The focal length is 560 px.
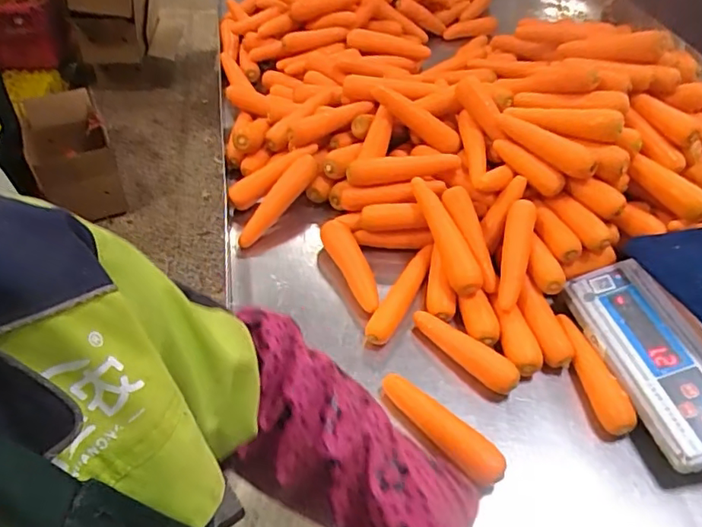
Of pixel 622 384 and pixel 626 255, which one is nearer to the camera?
pixel 622 384

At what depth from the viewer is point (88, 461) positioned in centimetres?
22.9

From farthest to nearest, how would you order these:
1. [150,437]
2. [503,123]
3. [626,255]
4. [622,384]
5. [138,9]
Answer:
[138,9] → [503,123] → [626,255] → [622,384] → [150,437]

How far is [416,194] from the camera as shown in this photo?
0.84 meters

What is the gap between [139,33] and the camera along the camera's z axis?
2315mm

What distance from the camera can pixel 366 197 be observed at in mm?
859

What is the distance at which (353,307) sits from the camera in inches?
30.79

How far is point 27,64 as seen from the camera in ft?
7.89

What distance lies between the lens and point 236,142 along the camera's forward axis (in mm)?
922

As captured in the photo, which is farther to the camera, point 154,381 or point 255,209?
point 255,209

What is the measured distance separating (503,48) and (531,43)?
7.0 centimetres

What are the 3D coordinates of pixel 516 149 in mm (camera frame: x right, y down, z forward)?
(252, -173, 854)

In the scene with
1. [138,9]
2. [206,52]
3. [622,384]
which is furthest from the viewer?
[206,52]

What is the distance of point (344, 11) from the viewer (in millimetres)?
1140

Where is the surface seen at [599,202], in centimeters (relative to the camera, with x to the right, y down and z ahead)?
(35.3, -8.6, 79.5)

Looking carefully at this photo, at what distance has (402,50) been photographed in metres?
1.13

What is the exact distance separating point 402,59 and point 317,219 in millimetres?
420

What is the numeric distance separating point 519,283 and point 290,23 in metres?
0.79

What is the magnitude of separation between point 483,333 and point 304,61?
2.222 feet

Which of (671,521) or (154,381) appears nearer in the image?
(154,381)

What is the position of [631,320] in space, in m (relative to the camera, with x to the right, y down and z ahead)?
(0.362, 0.073, 0.724)

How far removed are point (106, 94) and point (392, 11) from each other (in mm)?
1694

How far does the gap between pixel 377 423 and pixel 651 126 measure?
0.66 m
